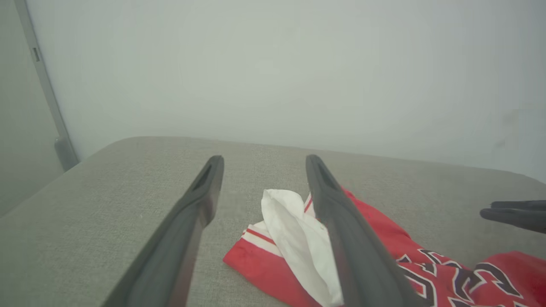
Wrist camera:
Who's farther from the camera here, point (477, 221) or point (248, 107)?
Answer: Point (248, 107)
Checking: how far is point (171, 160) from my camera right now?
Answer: 0.394 m
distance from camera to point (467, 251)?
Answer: 0.261 m
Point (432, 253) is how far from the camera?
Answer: 0.218 m
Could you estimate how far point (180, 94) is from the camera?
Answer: 0.612 m
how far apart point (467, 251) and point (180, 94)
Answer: 0.697 m
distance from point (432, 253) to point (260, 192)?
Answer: 0.223 m
